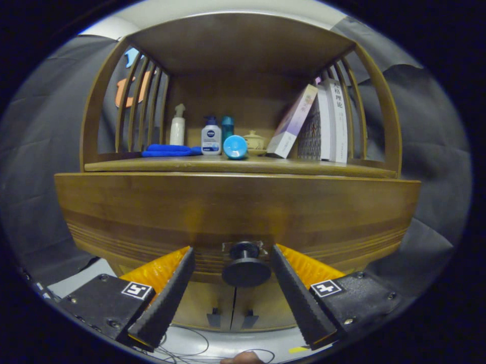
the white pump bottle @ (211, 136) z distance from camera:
0.46 m
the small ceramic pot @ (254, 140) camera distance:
0.43 m
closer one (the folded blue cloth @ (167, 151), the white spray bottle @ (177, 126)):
the folded blue cloth
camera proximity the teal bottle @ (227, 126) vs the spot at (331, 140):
the spot at (331, 140)
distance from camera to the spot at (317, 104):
0.34 m
